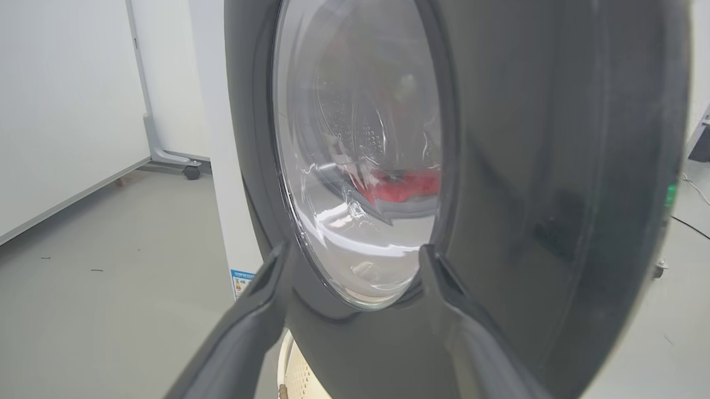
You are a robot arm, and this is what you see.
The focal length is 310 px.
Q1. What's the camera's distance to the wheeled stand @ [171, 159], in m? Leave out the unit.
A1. 1.330

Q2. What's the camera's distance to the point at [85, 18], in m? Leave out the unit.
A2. 0.900

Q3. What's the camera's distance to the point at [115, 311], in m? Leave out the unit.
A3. 0.657

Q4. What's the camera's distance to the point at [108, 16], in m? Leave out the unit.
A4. 0.980

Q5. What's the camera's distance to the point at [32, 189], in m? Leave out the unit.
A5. 0.810

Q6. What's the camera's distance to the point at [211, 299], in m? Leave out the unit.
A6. 0.717

